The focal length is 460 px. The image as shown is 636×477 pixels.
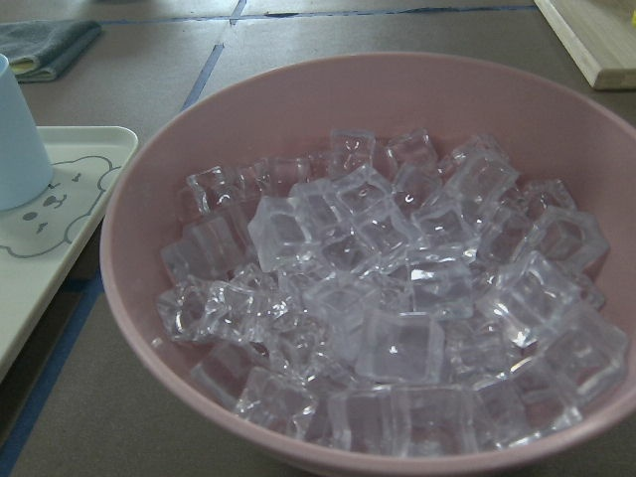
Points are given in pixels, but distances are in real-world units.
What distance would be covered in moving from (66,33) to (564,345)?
56.7cm

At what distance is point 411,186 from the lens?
223 millimetres

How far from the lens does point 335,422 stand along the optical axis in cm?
14.5

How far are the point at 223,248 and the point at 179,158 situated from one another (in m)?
0.05

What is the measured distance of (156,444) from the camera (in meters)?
0.20

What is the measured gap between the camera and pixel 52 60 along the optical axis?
1.543ft

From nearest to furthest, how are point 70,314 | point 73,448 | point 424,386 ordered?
1. point 424,386
2. point 73,448
3. point 70,314

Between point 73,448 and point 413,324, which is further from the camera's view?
point 73,448

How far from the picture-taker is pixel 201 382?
15.6 cm

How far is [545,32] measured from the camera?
45.7cm

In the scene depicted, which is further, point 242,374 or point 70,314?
point 70,314

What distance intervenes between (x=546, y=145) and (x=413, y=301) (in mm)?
100

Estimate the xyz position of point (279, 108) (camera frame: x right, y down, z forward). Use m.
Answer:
(-0.020, -0.068, 0.238)

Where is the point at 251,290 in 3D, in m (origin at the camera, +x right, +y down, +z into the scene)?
(-0.024, 0.018, 0.166)

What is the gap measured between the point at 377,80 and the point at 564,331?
5.89 inches

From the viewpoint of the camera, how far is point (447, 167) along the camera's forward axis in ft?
0.76

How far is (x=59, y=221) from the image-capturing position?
31.3 cm

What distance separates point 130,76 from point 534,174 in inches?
15.62

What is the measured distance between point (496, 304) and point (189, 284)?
115mm

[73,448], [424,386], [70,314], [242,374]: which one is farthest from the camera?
[70,314]

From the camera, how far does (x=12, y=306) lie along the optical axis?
0.26 metres

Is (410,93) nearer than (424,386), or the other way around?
(424,386)

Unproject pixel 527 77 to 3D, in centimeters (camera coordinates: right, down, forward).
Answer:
(9.3, -7.3, 20.6)
